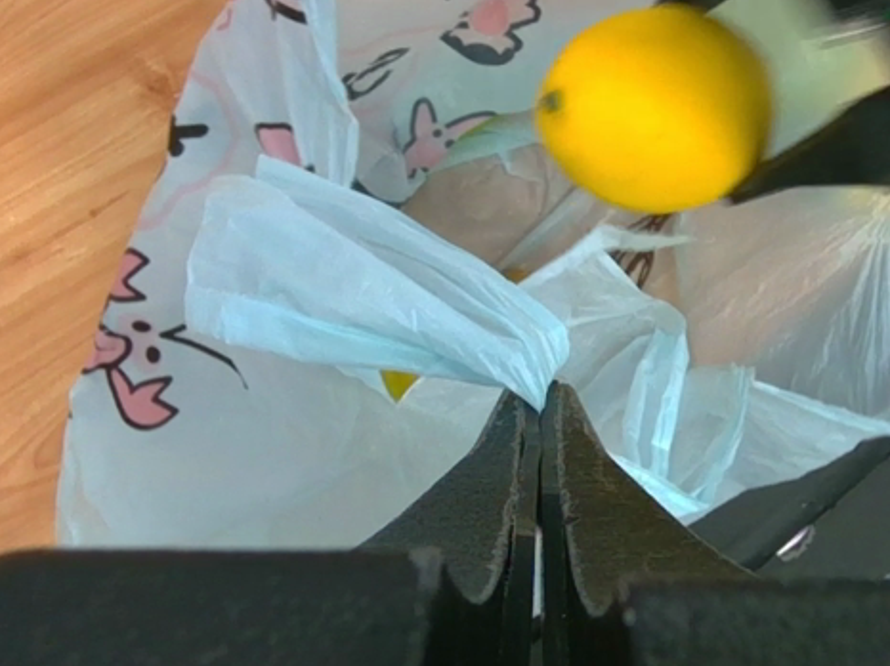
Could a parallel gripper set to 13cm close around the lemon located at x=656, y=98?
yes
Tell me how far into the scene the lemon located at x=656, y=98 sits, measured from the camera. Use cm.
~24.7cm
